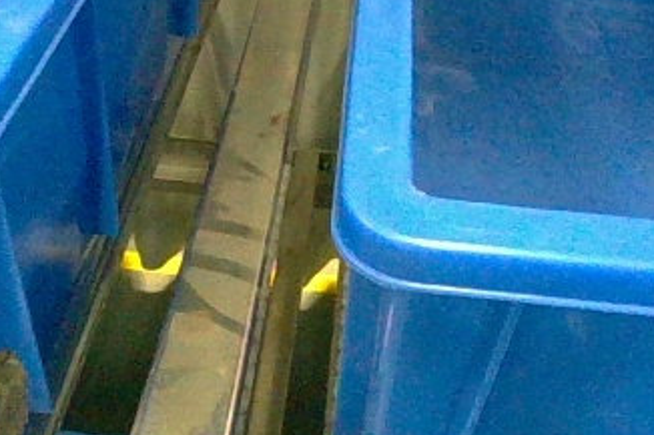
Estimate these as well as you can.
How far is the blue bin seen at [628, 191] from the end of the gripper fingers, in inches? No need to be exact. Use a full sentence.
The blue bin seen at [628, 191] sits 17 in from the gripper's fingertips.
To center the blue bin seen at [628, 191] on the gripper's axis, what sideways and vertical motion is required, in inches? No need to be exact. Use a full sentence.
In gripper coordinates, pointing the fingers straight at the blue bin seen at [628, 191] calls for a shift of 8 in to the right and 6 in down.
